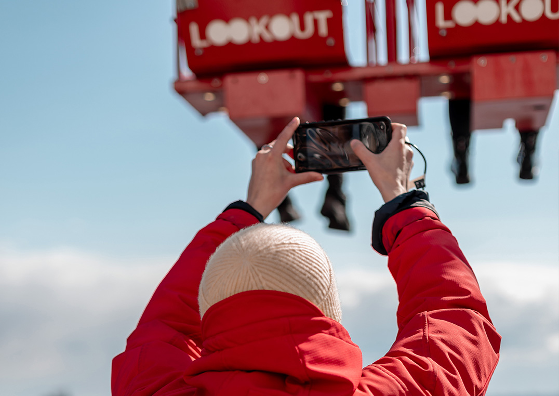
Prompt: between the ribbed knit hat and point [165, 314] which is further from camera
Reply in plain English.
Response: point [165, 314]

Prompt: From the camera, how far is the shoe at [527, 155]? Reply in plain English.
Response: Approximately 3.89 metres.

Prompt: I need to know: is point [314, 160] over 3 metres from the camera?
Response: No

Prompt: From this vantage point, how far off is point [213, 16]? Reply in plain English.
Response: Maybe 3.61 metres.

